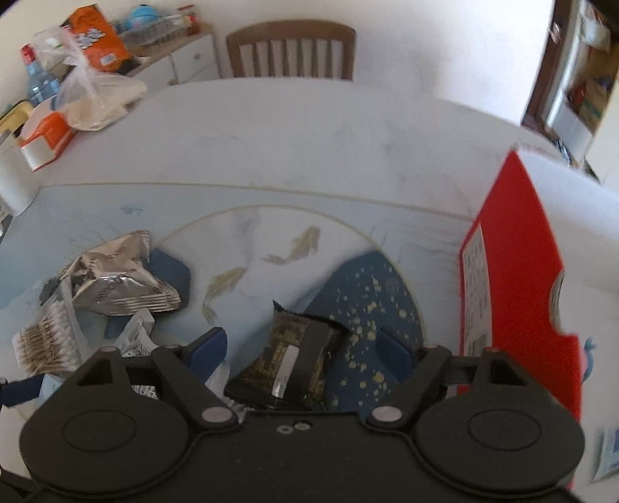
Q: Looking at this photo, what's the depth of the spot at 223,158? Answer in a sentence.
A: The distance between the camera and the spot at 223,158 comes out to 0.278 m.
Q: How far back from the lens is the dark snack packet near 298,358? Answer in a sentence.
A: The depth of the dark snack packet near 298,358 is 0.134 m.
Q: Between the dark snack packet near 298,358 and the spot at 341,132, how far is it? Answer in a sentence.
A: In the real scene, the spot at 341,132 and the dark snack packet near 298,358 are separated by 0.253 m, point to point.
